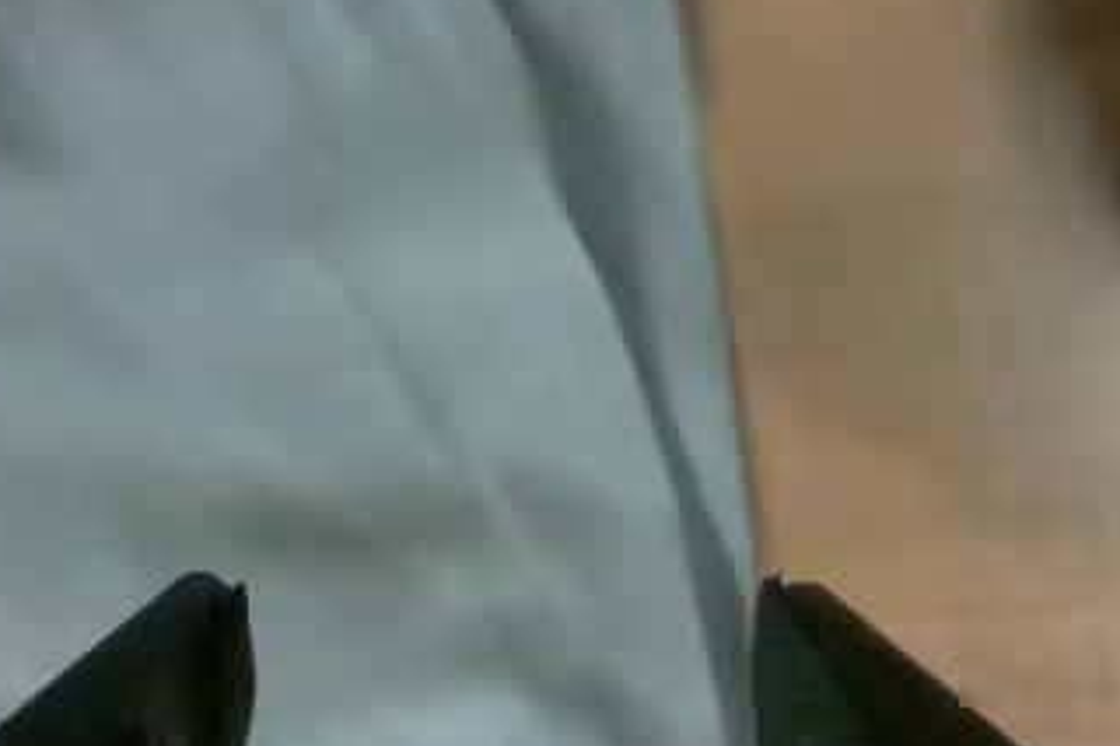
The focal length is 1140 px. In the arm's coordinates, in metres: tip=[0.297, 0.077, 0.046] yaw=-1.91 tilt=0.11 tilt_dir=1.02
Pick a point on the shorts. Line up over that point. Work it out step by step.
Shorts: pixel (92, 113)
Spot straight below the gripper: (553, 299)
Offset right in the image ≈ -0.061 m
Offset up in the image ≈ 0.023 m
Image right, in the arm's axes = (cos(yaw), sin(yaw)) = (cos(-1.91), sin(-1.91)) = (-0.333, -0.943)
Image up, in the arm's axes = (-sin(yaw), cos(yaw)) = (0.943, -0.333)
Move = offset right × image right + offset up × image up = -0.061 × (-0.333, -0.943) + 0.023 × (0.943, -0.333) = (0.042, 0.050) m
Target = tip + move = (0.297, 0.077) + (0.042, 0.050) = (0.339, 0.127) m
Length of the move = √(0.042² + 0.050²) = 0.065 m
Lined up before moving (within 0.02 m)? 0.065 ≥ 0.02, so no
